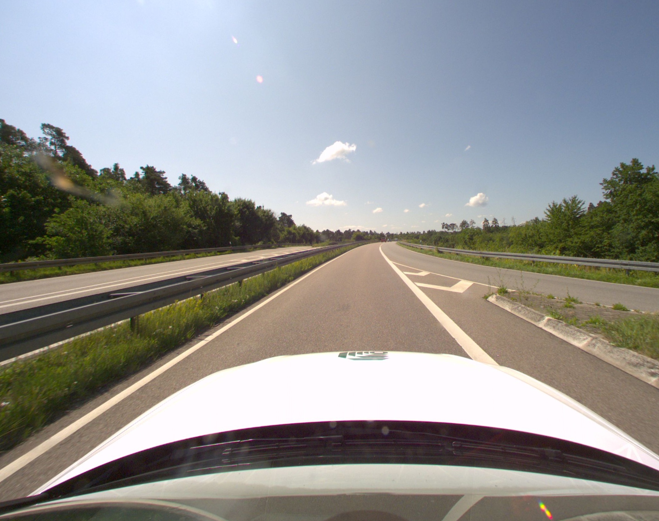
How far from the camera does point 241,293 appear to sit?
25.8 ft

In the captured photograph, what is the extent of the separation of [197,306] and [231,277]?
2.30 m

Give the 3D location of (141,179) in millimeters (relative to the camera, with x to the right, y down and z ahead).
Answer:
(-40950, -17771, 70084)

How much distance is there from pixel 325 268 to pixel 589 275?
11.3m

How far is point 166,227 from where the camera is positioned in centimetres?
3103

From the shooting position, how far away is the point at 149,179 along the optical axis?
70.7 metres

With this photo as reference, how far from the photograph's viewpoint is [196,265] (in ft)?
63.0

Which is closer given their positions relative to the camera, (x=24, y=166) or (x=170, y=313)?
(x=170, y=313)

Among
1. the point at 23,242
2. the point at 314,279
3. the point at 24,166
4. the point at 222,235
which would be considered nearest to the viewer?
the point at 314,279

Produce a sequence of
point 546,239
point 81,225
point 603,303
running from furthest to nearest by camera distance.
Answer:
point 546,239 > point 81,225 > point 603,303

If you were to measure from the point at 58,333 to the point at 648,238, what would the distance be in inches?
1262

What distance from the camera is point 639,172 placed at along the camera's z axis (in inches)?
934

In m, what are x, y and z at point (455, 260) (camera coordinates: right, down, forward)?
(8.74, 0.02, 20.16)

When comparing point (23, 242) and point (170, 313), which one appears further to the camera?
point (23, 242)

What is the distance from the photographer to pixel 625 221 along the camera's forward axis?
25.9m

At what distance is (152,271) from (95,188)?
1095 inches

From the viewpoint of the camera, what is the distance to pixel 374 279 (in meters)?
10.9

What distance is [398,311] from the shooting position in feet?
20.2

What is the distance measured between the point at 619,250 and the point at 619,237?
1087 millimetres

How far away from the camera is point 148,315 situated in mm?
5287

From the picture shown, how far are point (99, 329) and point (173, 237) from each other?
28.8 meters

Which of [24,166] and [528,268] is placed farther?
[24,166]

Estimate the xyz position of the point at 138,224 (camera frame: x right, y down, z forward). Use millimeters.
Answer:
(-15948, -3112, 27283)
